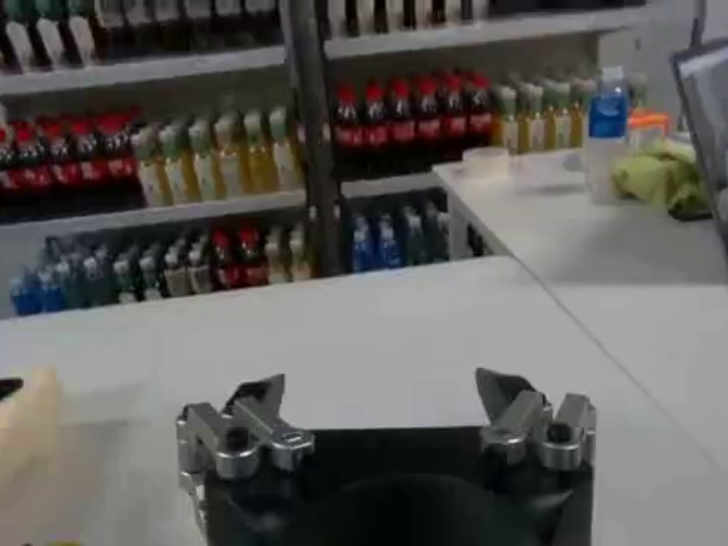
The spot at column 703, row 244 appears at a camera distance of 0.637 meters.
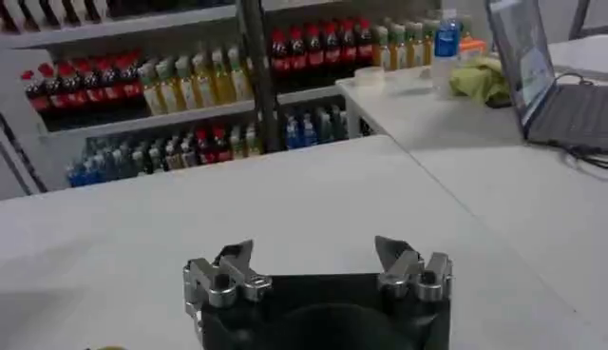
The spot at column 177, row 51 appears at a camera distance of 1.500 meters.
